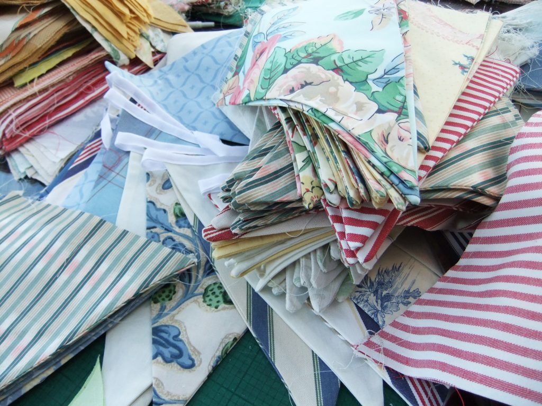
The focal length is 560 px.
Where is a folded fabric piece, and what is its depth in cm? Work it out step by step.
Location: (444, 142)
Edge pixels: (343, 260), (509, 65)
Apparent size = √((509 − 343)² + (260 − 65)²) = 256 px
Actual size ≈ 18.1 cm
Depth = focal length × actual size ÷ apparent size = 560 × 18.1 ÷ 256 = 39.6 cm
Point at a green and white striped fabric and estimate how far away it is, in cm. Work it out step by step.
Location: (477, 159)
Edge pixels: (446, 197), (516, 110)
Apparent size = √((516 − 446)² + (197 − 110)²) = 112 px
Actual size ≈ 8.1 cm
Depth = focal length × actual size ÷ apparent size = 560 × 8.1 ÷ 112 = 40.5 cm
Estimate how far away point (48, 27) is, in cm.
60.6
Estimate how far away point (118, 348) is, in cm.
45.6
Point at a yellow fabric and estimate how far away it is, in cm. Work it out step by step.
Location: (249, 244)
Edge pixels: (213, 251), (312, 230)
Apparent size = √((312 − 213)² + (251 − 230)²) = 101 px
Actual size ≈ 7.8 cm
Depth = focal length × actual size ÷ apparent size = 560 × 7.8 ÷ 101 = 43.2 cm
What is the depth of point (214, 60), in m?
0.612
